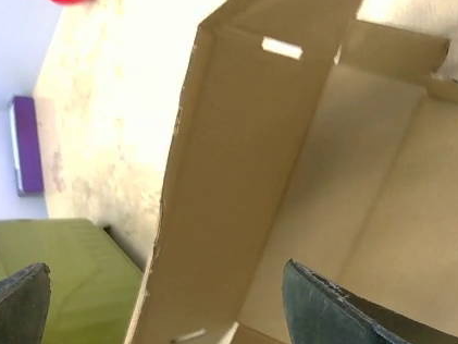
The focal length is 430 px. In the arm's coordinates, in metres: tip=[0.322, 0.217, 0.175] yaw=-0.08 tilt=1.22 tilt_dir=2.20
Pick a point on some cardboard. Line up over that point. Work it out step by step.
Cardboard: pixel (329, 155)
Going straight down, the gripper lands at: (421, 242)
Offset right in the picture ≈ -0.043 m
Offset up in the picture ≈ 0.048 m
Picture right, in the arm's axes = (cos(yaw), sin(yaw)) = (cos(-0.08), sin(-0.08)) = (0.997, -0.080)
Picture up, in the arm's axes = (-sin(yaw), cos(yaw)) = (0.080, 0.997)
Move = offset right · picture right + offset up · picture up = -0.043 · (0.997, -0.080) + 0.048 · (0.080, 0.997) = (-0.039, 0.051) m
Goal = tip + move = (0.322, 0.217) + (-0.039, 0.051) = (0.283, 0.268) m
Distance to move = √((-0.039)² + 0.051²) = 0.064 m
Lined up before moving (within 0.02 m)? 0.064 ≥ 0.02, so no
